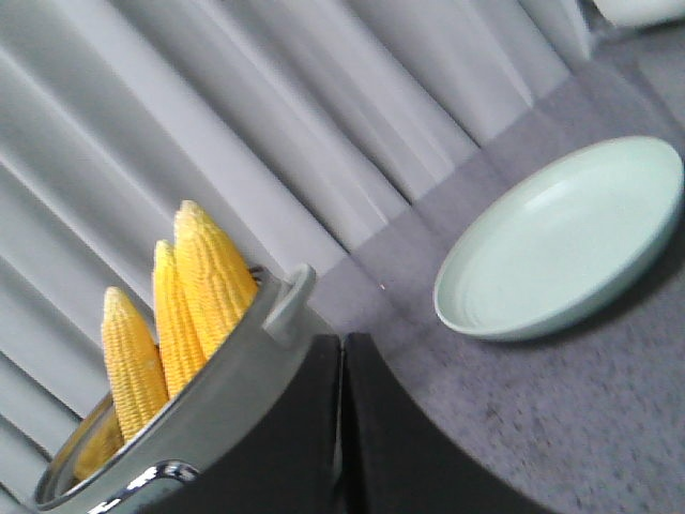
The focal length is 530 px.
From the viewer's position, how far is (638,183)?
378 millimetres

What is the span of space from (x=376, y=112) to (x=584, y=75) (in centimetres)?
27.7

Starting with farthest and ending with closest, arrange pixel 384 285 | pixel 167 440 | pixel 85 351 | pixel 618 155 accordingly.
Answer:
pixel 85 351
pixel 384 285
pixel 618 155
pixel 167 440

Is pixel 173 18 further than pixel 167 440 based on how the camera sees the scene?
Yes

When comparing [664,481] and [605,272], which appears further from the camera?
[605,272]

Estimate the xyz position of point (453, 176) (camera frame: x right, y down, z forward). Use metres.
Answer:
(0.163, -0.095, 0.771)

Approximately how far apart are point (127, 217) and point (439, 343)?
1.956ft

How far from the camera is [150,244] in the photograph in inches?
33.89

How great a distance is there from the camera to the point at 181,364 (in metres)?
0.47

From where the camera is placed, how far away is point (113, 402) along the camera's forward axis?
492 mm

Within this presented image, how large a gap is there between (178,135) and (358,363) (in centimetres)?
73.4

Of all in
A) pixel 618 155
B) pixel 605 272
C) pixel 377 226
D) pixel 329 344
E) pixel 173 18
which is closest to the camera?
pixel 329 344

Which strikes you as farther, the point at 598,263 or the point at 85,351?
the point at 85,351

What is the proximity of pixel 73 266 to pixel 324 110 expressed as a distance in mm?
493

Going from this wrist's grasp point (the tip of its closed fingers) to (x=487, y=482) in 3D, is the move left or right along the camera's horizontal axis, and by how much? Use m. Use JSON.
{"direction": "right", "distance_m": 0.018}

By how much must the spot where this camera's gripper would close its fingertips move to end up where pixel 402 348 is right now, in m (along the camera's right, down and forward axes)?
(0.056, 0.066, 0.358)

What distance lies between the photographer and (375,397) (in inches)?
3.45

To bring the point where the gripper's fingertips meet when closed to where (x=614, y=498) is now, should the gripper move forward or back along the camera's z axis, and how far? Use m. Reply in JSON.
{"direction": "forward", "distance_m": 0.114}

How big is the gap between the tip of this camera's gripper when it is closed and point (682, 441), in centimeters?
19.4

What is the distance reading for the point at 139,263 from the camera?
0.86m

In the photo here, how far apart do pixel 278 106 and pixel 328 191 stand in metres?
0.14

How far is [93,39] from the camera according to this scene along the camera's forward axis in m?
0.73

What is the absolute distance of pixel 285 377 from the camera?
364 mm

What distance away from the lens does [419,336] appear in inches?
18.56

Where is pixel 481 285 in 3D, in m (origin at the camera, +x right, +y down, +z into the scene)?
(0.117, 0.036, 0.443)

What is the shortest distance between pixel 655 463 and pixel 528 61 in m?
0.61

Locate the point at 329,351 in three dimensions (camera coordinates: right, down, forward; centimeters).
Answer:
(-0.2, 2.2, 10.5)
